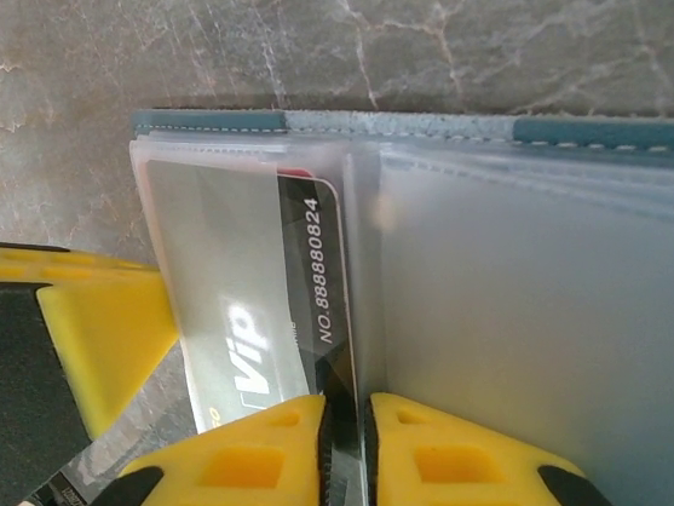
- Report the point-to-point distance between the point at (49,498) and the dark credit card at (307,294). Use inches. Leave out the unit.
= 16.8
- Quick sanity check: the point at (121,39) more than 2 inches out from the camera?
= Yes.
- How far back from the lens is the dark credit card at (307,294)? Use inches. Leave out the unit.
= 3.5
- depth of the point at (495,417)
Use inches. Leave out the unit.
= 3.0
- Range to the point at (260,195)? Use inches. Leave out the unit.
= 3.5
